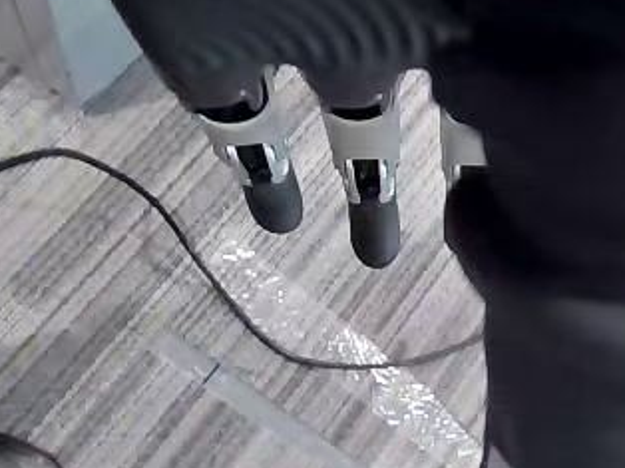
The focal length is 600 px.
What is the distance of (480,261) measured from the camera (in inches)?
2.46

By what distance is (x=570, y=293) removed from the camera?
5.4 cm

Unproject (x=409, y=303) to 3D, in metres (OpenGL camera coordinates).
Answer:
(0.105, -0.077, -0.656)

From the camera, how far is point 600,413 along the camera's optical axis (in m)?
0.057

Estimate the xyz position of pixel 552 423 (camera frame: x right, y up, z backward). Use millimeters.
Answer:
(26, -21, -61)

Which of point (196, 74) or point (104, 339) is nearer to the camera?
point (196, 74)

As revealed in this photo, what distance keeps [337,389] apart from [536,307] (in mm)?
591

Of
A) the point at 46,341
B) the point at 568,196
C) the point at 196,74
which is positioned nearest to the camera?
the point at 568,196

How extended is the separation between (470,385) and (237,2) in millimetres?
643

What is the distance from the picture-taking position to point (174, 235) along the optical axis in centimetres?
62.8

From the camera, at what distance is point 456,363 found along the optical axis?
657 mm

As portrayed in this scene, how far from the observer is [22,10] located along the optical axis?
0.529 m

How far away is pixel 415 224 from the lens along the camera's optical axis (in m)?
0.671

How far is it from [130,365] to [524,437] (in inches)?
22.61

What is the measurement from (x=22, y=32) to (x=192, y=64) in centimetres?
53.7

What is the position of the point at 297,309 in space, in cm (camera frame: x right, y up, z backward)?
(-1.6, -7.9, -63.3)

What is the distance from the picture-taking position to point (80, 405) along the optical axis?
584 millimetres

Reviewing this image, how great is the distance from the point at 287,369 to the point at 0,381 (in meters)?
0.244

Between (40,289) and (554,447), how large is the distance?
60.2 cm

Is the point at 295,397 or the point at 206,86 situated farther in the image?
the point at 295,397

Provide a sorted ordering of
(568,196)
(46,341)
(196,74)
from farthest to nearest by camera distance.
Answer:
(46,341) > (196,74) > (568,196)

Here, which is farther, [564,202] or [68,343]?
[68,343]

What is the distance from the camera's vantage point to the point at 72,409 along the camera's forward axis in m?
0.582
